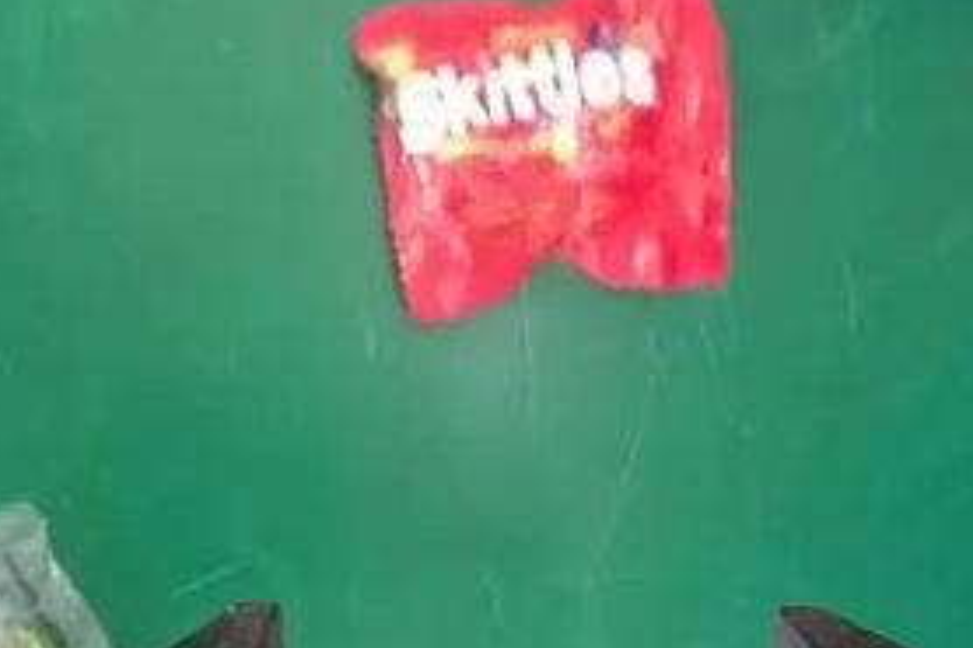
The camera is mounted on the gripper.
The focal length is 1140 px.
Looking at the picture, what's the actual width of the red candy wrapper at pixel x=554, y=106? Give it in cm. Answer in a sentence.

From the image, the width of the red candy wrapper at pixel x=554, y=106 is estimated at 6 centimeters.

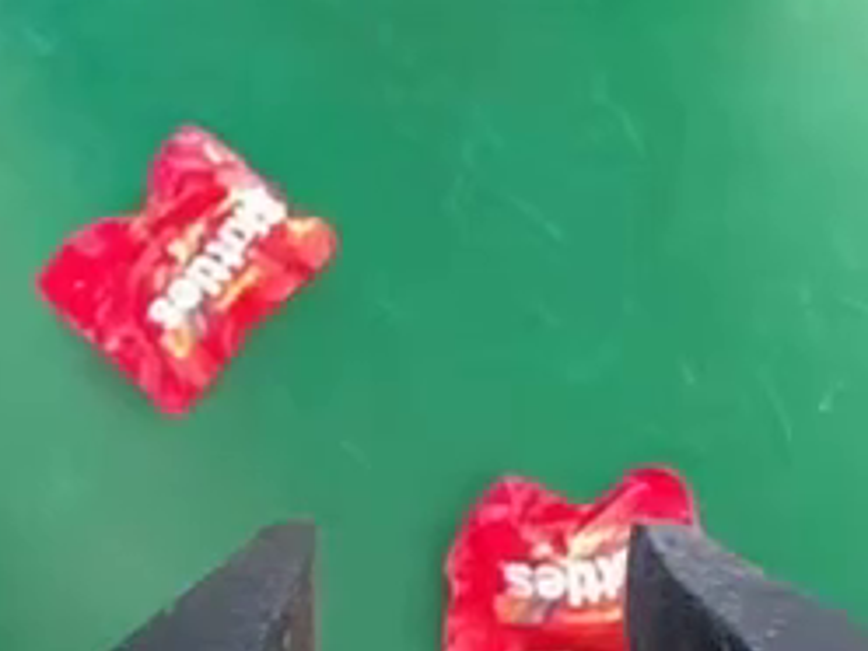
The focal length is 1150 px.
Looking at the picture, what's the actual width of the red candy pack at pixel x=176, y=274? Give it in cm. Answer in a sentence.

From the image, the width of the red candy pack at pixel x=176, y=274 is estimated at 5 centimeters.

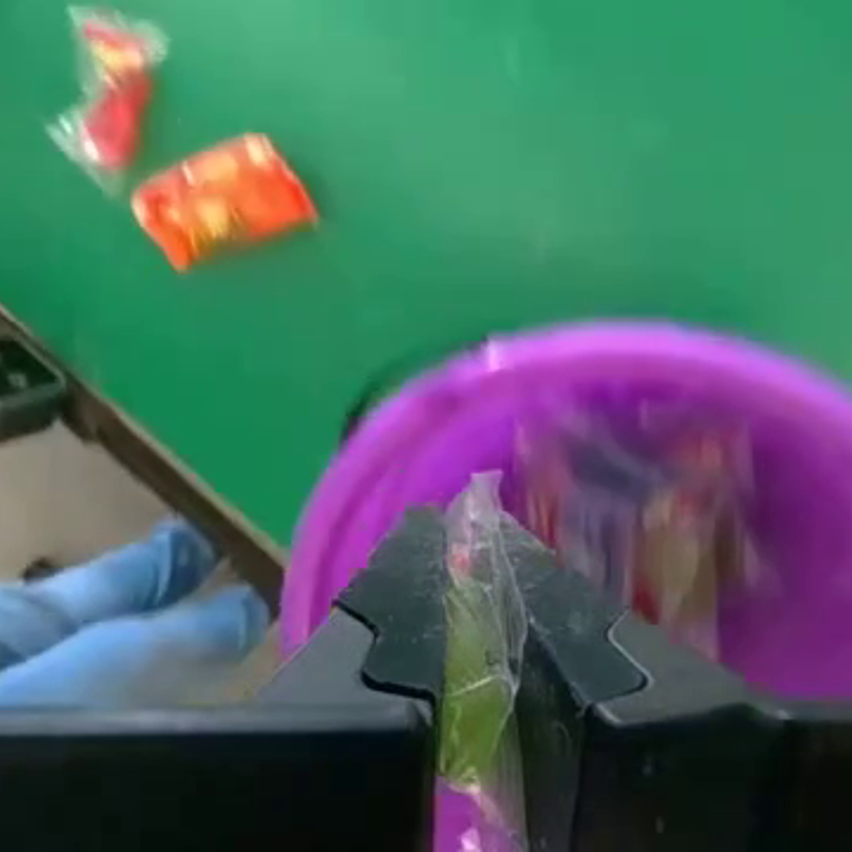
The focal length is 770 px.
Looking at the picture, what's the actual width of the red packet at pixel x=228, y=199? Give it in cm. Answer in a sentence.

From the image, the width of the red packet at pixel x=228, y=199 is estimated at 4 centimeters.

